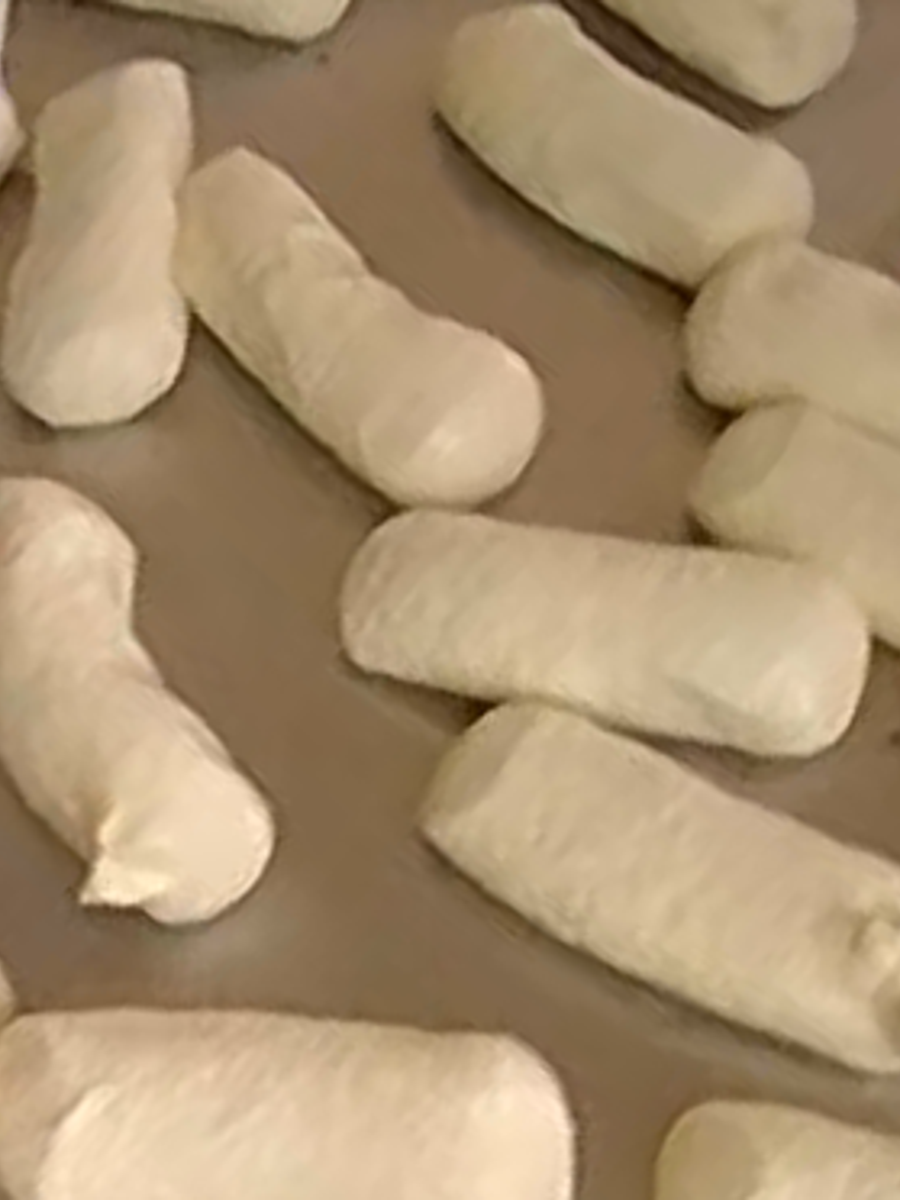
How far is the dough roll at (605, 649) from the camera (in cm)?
49.1
